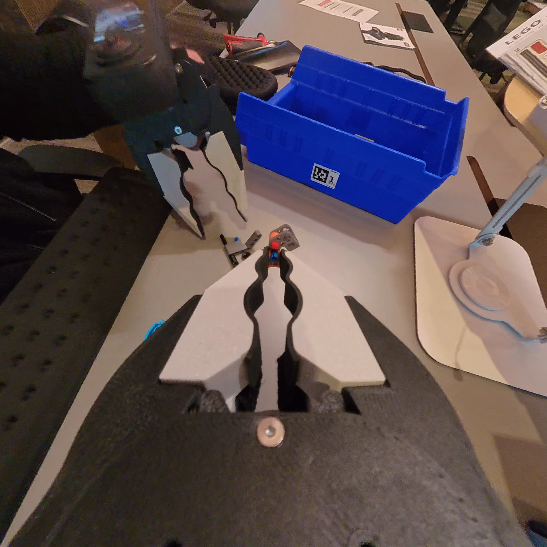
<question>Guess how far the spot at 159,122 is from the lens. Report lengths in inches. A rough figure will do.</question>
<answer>Seen from the camera, the spot at 159,122 lies at a depth of 8 inches.</answer>
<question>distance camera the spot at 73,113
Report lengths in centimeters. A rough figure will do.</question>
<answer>The spot at 73,113 has a depth from the camera of 28 centimeters.</answer>
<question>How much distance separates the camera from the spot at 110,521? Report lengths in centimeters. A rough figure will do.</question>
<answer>The spot at 110,521 is at a depth of 4 centimeters.</answer>
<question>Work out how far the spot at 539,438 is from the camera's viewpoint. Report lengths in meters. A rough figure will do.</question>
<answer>The distance between the lens and the spot at 539,438 is 0.23 meters.</answer>
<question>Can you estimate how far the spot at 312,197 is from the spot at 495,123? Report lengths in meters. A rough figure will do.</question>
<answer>distance from the spot at 495,123 to the spot at 312,197 is roughly 0.56 meters</answer>
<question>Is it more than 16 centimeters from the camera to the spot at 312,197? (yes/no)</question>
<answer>Yes.</answer>
